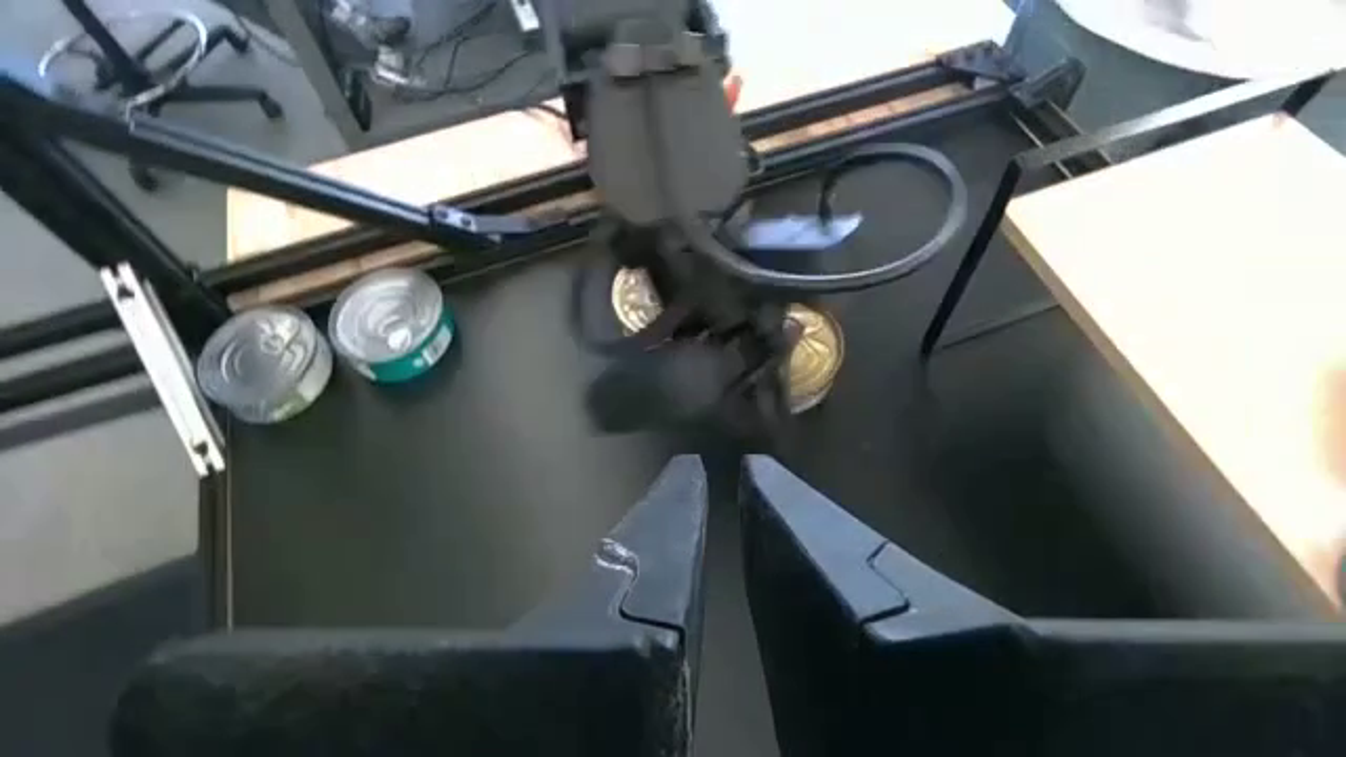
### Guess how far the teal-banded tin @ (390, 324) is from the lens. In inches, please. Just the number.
20.1

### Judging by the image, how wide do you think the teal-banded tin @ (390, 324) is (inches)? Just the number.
3.3

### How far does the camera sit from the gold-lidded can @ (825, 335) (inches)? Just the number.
17.9

